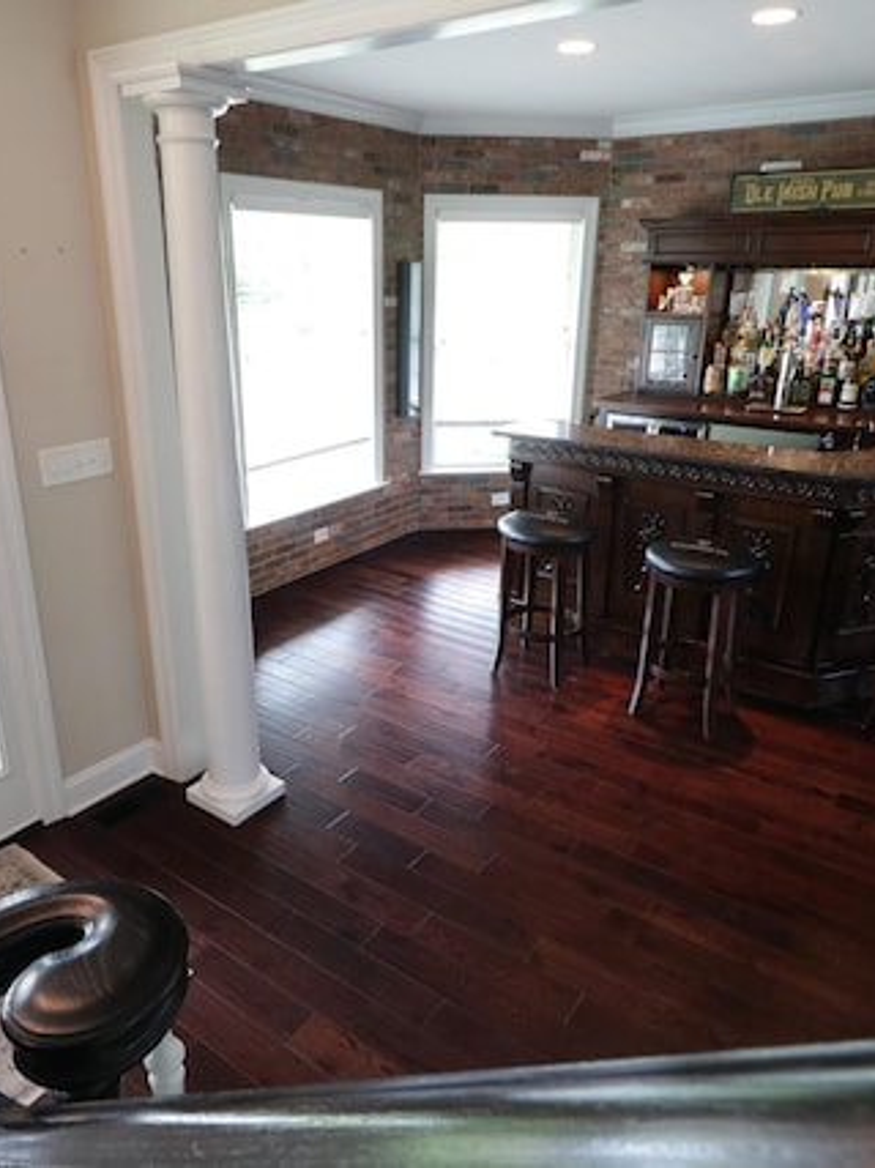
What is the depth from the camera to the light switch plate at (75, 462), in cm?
299.0
